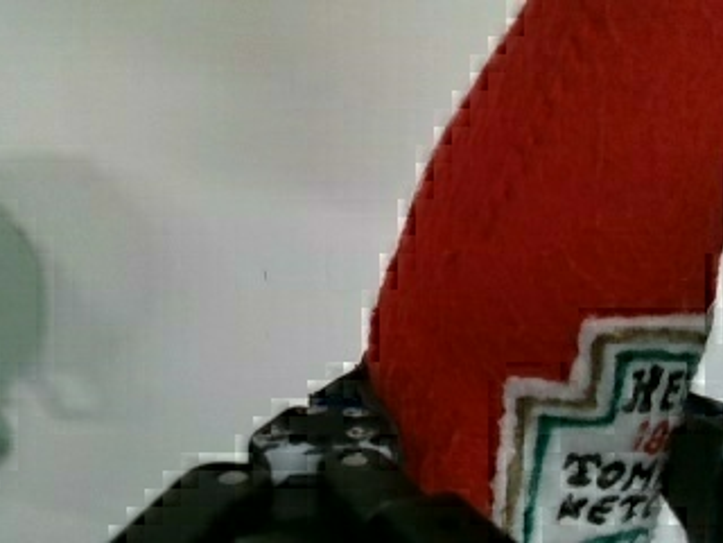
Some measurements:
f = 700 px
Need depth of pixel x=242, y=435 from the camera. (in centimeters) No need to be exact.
Pixel x=242, y=435 sits about 35 centimeters away.

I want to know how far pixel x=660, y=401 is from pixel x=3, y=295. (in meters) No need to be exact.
0.33 meters

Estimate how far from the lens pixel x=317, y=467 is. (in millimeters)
It's about 109 millimeters away.

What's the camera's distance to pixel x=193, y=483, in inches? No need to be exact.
4 inches, roughly.

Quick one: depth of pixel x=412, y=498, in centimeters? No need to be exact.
Roughly 9 centimeters.

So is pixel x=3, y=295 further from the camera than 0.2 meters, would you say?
yes

